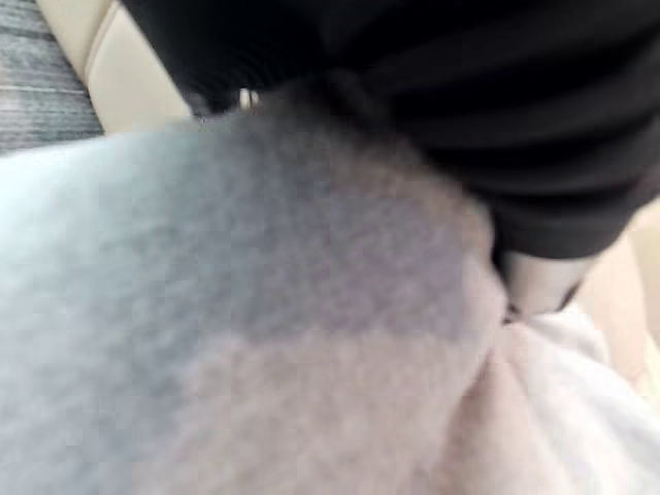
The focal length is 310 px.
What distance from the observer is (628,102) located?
4.5 centimetres

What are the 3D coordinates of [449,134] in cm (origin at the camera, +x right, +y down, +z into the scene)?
(2.2, -2.4, 6.0)

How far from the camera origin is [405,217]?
0.065m

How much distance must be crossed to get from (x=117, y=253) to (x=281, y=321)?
2.8 centimetres

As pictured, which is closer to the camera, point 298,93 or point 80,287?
point 80,287

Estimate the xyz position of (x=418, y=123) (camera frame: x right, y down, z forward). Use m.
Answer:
(0.016, -0.027, 0.063)

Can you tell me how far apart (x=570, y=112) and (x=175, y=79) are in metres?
0.081

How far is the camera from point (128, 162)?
0.049m

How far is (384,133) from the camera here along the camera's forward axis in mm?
68

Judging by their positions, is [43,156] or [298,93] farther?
[298,93]

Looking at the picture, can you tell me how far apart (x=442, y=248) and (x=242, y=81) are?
0.194 feet

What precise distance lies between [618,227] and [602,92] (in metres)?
0.036

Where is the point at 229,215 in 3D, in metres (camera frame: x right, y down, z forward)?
(-0.019, -0.007, 0.053)

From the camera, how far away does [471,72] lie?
0.051 m

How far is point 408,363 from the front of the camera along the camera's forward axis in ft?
0.211

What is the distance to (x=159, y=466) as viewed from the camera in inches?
1.78

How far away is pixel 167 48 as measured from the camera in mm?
64

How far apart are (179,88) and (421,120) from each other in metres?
0.059

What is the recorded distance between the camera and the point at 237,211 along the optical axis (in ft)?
0.176
